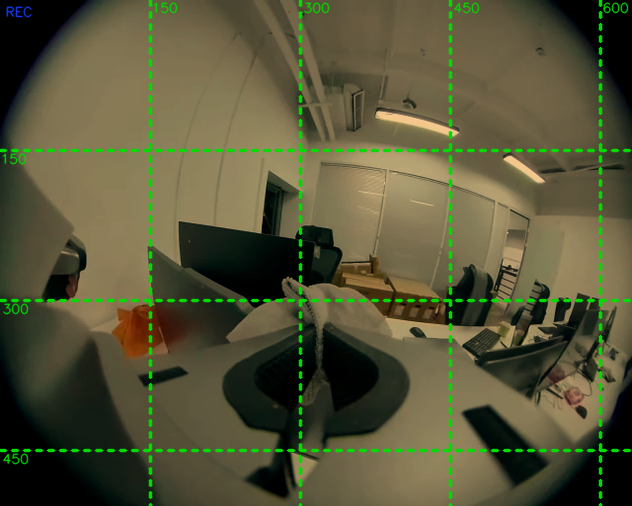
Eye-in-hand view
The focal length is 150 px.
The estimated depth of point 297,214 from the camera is 2.73 meters.
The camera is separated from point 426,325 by 0.81 meters.
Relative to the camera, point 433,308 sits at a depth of 1.81 meters.
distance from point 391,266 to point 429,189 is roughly 1.53 meters
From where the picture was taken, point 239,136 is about 1.00 meters away.
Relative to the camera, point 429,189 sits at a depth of 2.17 meters.
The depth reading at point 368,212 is 2.48 meters.
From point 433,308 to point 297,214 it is 2.72 meters.
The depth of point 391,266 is 2.51 meters.
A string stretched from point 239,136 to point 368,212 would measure 2.16 meters.
